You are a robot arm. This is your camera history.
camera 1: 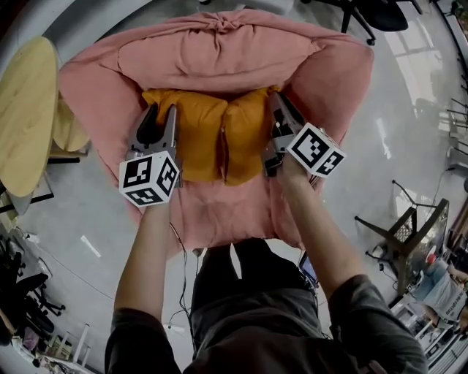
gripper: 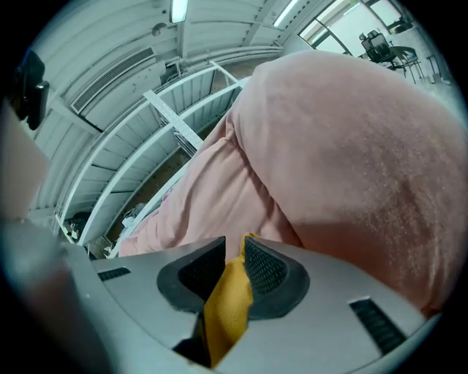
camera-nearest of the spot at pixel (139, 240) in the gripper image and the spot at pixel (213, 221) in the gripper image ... spot at pixel (213, 221) in the gripper image
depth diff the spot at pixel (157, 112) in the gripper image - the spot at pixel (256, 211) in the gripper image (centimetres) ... 92.1
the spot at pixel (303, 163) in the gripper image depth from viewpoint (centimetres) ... 7.2
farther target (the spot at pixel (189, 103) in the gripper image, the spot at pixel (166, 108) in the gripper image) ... spot at pixel (189, 103) in the gripper image
